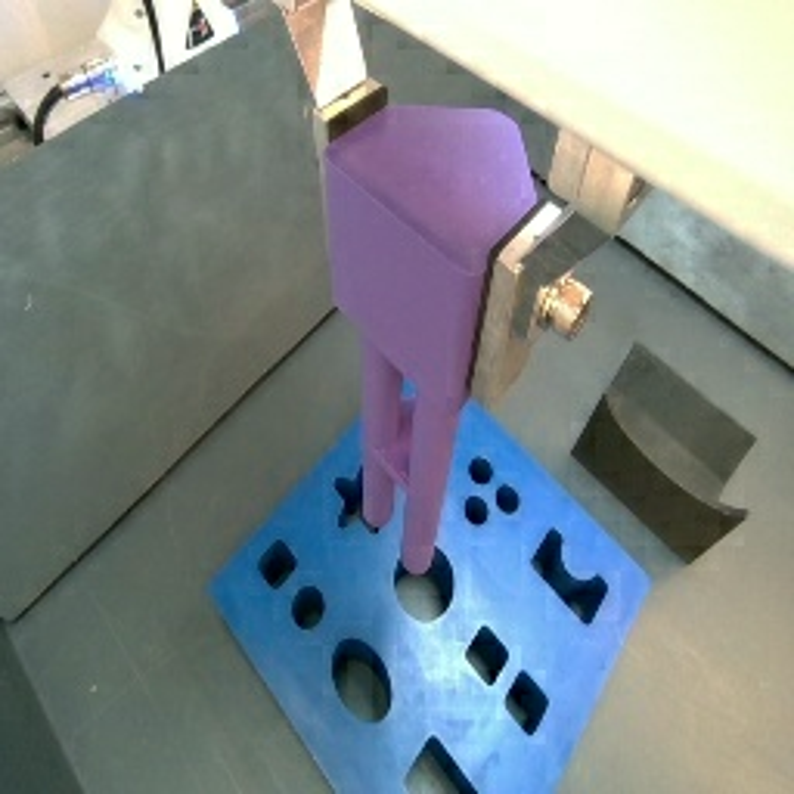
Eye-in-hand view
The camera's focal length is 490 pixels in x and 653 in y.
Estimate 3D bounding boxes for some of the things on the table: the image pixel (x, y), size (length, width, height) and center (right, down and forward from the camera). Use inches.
- black curved block: [662, 448]; [4.7, 4.2, 2.5]; [9.4, 1.2, 16.9] in

